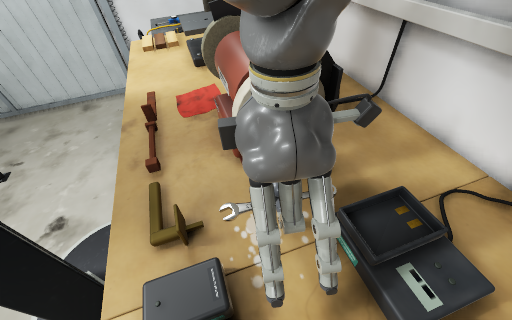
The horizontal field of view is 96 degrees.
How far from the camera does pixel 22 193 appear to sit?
1634mm

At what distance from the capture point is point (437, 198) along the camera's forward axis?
1.327ft

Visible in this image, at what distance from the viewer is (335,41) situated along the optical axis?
751 mm

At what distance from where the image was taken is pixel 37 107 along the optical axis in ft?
7.753

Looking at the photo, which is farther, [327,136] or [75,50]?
[75,50]

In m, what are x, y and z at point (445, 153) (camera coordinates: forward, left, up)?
(0.476, -0.386, 0.013)

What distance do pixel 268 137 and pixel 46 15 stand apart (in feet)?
9.067

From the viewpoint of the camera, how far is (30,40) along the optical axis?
6.668 feet

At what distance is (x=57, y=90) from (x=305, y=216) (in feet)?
9.686

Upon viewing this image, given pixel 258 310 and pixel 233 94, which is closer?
pixel 258 310

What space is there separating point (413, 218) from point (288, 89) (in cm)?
29.8

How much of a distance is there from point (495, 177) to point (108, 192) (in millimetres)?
1867

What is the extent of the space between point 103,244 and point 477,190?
1290 millimetres

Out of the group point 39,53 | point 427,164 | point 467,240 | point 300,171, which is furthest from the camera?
point 39,53

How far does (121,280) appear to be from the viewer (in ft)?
1.117

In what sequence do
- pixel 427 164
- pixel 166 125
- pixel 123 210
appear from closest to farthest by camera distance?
pixel 123 210 < pixel 427 164 < pixel 166 125

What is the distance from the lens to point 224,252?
1.182ft

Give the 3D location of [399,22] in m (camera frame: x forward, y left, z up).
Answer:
(0.524, -0.322, 0.308)

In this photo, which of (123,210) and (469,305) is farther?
(123,210)

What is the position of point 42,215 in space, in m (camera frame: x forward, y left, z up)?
(1.494, 1.366, -0.355)

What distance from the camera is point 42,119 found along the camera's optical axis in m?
2.289

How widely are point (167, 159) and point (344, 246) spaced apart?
0.388 m

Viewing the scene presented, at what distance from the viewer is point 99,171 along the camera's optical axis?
1.741m
